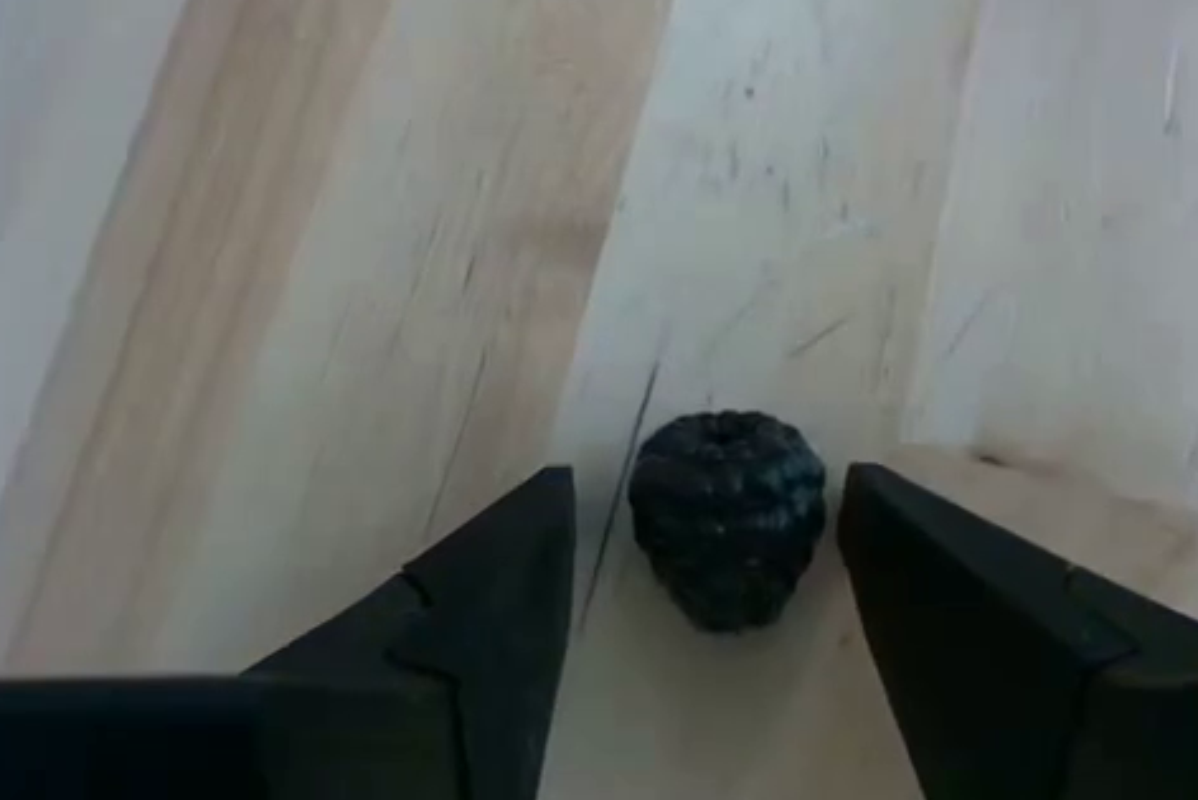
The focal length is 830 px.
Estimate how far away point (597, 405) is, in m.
0.110
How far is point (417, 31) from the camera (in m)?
0.124
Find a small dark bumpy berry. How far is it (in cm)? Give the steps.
Pixel: (724, 491)
Edges: (727, 412), (727, 631)
Span in the image = 631 - 412 = 219 px
Real span ~ 2.5 cm
Depth = focal length * real span / span in the image = 830 * 2.5 / 219 = 9.5 cm
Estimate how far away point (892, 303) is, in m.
0.112
